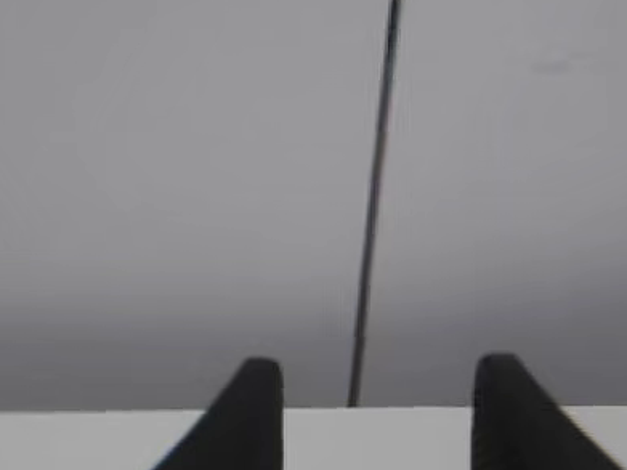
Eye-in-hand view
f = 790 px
**Question:** I want to know how far the grey panelled wall at pixel (138, 114) is from the camera. Give it in centimeters. Answer in JSON.
**Answer:** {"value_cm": 57.1}

**Question:** Is the surface at (53, 467) more remote from the camera than the surface at (299, 141)? Answer in JSON.
**Answer:** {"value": false}

**Question:** Calculate the distance from the surface at (53, 467) to the grey panelled wall at pixel (138, 114). Give it in centimeters. Answer in JSON.
**Answer:** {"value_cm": 23.9}

**Question:** The surface at (5, 451) closer than the surface at (233, 214)? Answer in JSON.
**Answer:** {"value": true}

**Question:** The surface at (316, 421) vs the surface at (21, 385): is the first one farther from the camera? Answer in JSON.
**Answer:** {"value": false}

**Question:** Estimate the distance that separates the surface at (5, 451) and the surface at (21, 385). Give it in centimeters. Answer in JSON.
**Answer:** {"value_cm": 16.9}

**Question:** How far is the surface at (233, 214) located from the surface at (299, 141) (centimeters)? Answer in JSON.
**Answer:** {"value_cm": 7.6}

